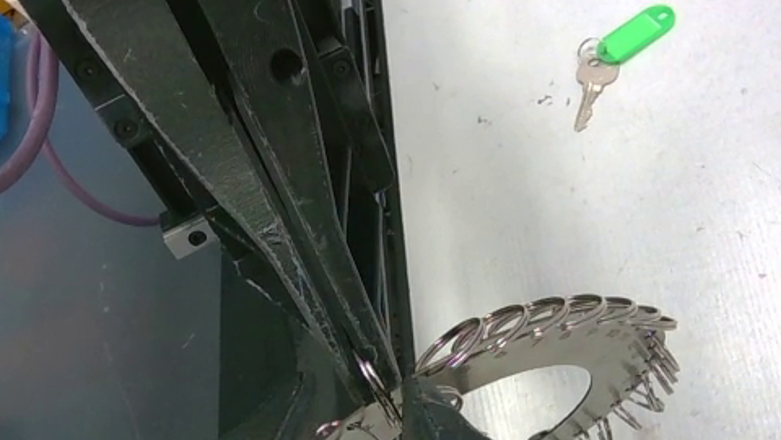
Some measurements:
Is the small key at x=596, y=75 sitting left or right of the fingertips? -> right
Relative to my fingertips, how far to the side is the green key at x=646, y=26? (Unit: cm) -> 17.1 centimetres to the right
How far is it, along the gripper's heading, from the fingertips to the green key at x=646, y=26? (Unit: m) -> 0.299 metres
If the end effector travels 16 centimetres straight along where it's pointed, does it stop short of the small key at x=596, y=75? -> yep
